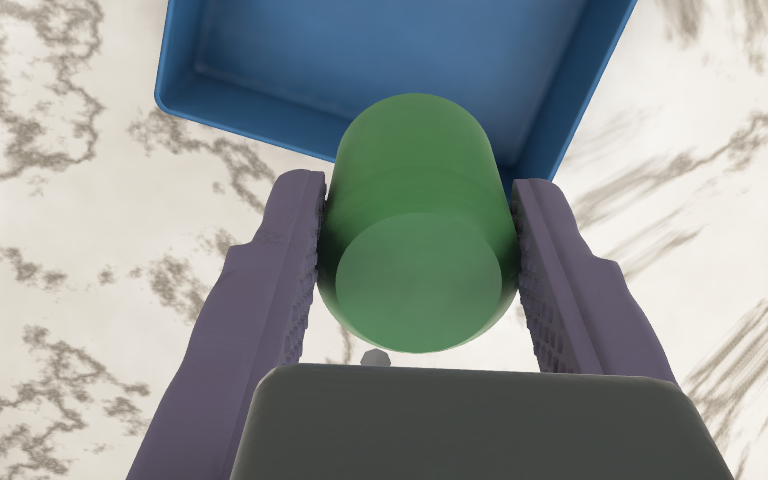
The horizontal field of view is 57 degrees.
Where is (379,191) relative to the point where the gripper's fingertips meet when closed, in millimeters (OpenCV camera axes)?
(-9, -2, -29)

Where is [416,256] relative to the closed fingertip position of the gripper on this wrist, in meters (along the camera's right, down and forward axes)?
(-0.001, 0.011, -0.027)

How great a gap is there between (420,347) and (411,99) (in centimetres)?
6.6

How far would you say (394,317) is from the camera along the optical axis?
0.487 feet

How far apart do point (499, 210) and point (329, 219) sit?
1.36 inches

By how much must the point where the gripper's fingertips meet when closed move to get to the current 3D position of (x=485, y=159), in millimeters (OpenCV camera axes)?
(16, -11, -4)

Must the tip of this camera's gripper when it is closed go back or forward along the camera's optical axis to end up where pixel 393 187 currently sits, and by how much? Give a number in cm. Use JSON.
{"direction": "back", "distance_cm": 2.9}

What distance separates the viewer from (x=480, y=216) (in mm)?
139

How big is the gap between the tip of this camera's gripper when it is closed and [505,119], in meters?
0.21

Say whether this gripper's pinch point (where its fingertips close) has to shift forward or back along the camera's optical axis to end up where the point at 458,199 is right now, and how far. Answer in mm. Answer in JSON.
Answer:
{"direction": "back", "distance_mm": 30}

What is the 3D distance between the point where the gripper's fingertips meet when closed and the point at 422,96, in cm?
3.3

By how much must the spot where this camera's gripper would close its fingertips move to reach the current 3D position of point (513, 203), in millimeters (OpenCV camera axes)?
(21, 0, -10)

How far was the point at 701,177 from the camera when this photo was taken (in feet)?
1.25

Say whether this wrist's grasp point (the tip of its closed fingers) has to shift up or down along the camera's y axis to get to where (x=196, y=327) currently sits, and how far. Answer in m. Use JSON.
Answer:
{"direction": "down", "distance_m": 0.021}

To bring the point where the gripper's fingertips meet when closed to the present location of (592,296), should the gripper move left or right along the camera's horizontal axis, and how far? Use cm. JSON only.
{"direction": "right", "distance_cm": 2.7}

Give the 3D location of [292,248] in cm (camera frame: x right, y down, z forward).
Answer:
(-1.7, 0.2, 13.1)

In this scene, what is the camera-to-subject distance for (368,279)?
0.14 metres

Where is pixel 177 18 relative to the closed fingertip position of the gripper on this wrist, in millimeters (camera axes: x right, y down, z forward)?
(-95, -85, 128)

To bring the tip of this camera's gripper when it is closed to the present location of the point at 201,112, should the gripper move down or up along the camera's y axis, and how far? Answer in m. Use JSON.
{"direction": "up", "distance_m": 0.049}

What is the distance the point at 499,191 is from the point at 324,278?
4.3 cm
